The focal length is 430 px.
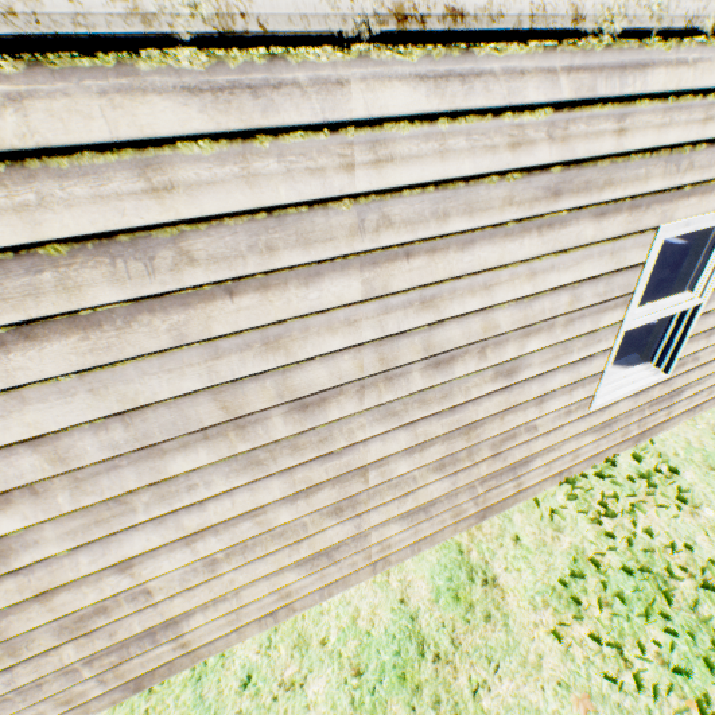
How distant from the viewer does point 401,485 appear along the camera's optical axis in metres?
2.99

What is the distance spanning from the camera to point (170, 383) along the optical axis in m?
1.85

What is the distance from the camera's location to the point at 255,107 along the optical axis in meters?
1.47

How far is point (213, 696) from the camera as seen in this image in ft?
9.51

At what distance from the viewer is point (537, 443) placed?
3532 millimetres

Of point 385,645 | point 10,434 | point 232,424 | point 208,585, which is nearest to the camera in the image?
point 10,434

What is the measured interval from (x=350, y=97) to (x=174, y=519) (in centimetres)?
211

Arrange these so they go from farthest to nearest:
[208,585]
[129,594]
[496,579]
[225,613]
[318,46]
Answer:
[496,579] > [225,613] > [208,585] > [129,594] > [318,46]

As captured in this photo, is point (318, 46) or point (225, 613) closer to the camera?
point (318, 46)

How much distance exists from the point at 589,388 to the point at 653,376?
3.22 ft

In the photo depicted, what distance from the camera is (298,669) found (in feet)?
9.83

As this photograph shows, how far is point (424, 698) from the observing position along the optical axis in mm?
2807

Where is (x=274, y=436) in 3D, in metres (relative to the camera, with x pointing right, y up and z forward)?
(-0.43, -0.42, 2.25)

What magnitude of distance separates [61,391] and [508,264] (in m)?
2.14

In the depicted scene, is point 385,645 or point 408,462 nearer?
point 408,462

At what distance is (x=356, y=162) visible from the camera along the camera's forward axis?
1701mm

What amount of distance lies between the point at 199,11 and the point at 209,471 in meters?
1.83

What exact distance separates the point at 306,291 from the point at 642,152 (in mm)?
1990

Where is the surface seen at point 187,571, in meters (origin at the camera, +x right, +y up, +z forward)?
(-0.99, -1.26, 2.51)

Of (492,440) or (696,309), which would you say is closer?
(492,440)

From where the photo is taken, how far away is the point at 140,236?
153 centimetres

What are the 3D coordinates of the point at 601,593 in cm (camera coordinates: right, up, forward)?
(196, -190, 329)

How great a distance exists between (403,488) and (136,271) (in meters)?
2.20
